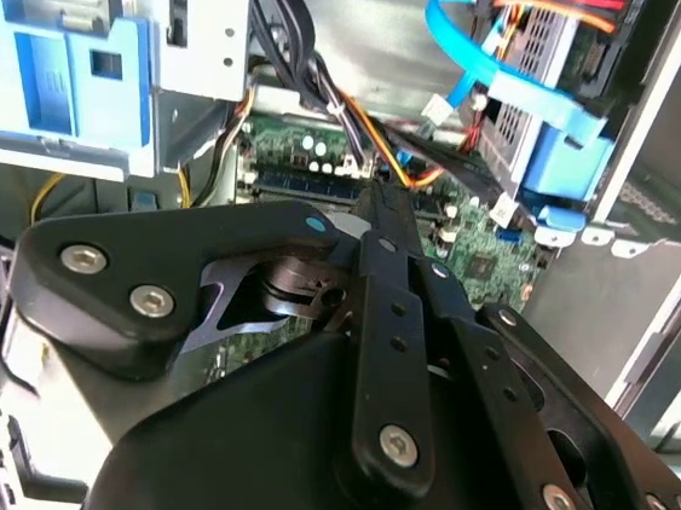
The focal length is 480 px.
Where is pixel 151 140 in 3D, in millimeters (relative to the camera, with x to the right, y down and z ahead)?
(-74, -45, 187)

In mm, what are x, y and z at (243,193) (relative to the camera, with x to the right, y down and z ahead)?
(-69, -44, 343)

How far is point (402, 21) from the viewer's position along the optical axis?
1.000 ft

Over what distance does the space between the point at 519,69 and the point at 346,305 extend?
0.17 meters

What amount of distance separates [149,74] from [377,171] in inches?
7.15

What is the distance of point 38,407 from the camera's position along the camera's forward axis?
7.6cm

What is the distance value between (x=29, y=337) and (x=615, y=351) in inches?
11.51

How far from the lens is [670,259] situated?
0.23 m

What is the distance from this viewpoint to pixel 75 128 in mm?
174

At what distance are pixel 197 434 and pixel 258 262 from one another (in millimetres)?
46

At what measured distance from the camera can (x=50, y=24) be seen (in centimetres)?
16.1

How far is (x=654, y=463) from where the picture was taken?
3.49 inches

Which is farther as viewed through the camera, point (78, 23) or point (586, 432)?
point (78, 23)

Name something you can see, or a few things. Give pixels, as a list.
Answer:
- blue data cable [496,71]

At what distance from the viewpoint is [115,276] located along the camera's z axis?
7.4 centimetres

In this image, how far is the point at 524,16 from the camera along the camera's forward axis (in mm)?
221

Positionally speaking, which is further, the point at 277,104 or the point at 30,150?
the point at 277,104

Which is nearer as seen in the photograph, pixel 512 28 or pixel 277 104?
pixel 512 28
